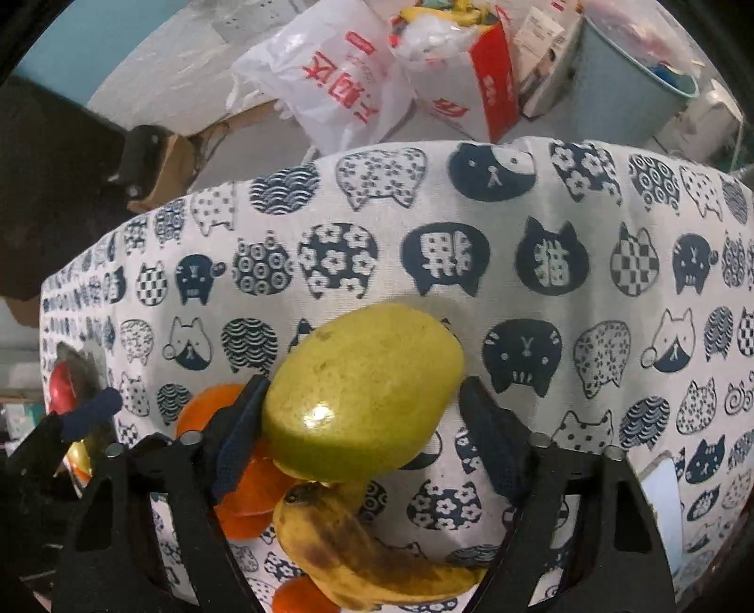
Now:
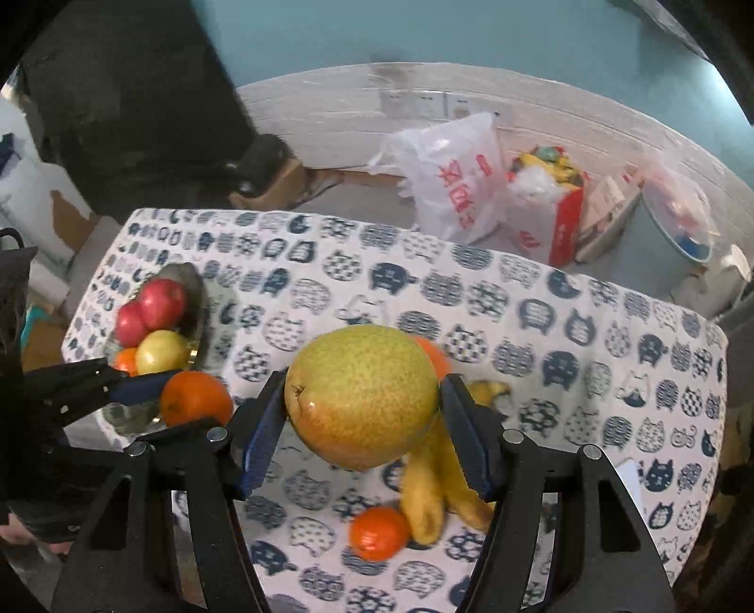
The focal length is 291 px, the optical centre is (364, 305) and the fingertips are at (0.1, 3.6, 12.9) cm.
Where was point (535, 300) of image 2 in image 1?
[433, 226]
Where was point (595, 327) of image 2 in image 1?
[584, 247]
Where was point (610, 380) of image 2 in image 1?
[627, 344]
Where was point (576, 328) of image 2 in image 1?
[543, 260]
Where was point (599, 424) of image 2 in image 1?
[616, 422]
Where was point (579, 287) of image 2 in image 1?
[529, 166]
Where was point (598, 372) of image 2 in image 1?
[606, 339]
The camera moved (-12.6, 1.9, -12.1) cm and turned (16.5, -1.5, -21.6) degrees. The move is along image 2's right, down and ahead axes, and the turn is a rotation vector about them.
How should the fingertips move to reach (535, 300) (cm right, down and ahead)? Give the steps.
Match in image 1: (433, 226)
Lens distortion: too large to triangulate
Depth ≈ 24.4 cm
Right of the camera ≈ 16.3 cm
Down from the camera ≈ -0.5 cm
Offset = (right, down, depth) - fingertips = (16.3, -0.5, 24.4) - (0.1, 3.6, 12.9) = (16.2, -4.1, 11.5) cm
Would closing now pinch that exact spot? no
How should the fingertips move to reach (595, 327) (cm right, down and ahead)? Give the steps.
Match in image 1: (584, 247)
Lens distortion: large, but it has little effect on this depth
With the camera's turn undone = (584, 247) rotated by (-16.5, 1.5, 21.6) degrees = (592, 420)
Parallax in y = 420 - 327 = 93 px
Pixels from centre = 420 - 305 = 115 px
Depth = (focal length · move down - pixels from centre · move ahead) / parallax = (291 · 1.9 - 115 · (-12.1)) / 93 = (552.9 - (-1391.5)) / 93 = 1944.4 / 93 = 20.9 cm
Right of the camera ≈ 21.7 cm
Down from the camera ≈ 2.1 cm
Offset = (right, down, depth) - fingertips = (21.7, 2.1, 20.9) - (0.1, 3.6, 12.9) = (21.6, -1.5, 8.0) cm
Would closing now pinch that exact spot? no
